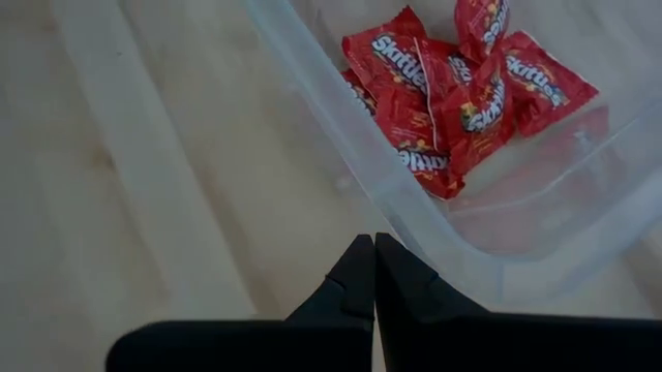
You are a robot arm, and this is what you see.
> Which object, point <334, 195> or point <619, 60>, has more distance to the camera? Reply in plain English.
Point <619, 60> lies farther out.
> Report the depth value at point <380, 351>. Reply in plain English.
Maybe 0.220m.
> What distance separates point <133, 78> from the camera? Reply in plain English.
It's roughly 0.245m from the lens.
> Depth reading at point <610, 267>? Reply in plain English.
Its depth is about 0.247m.
